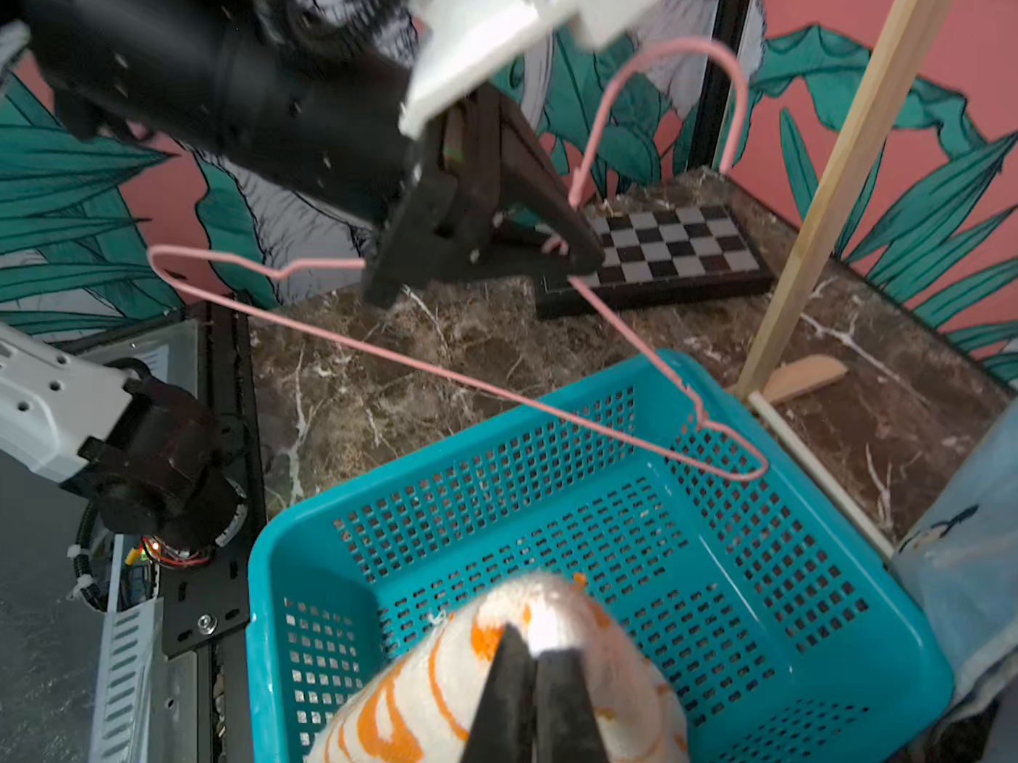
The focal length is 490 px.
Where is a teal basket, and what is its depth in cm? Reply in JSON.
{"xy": [738, 577], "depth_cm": 37.3}
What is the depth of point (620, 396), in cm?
40.1
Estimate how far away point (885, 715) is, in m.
0.249
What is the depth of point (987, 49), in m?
0.452
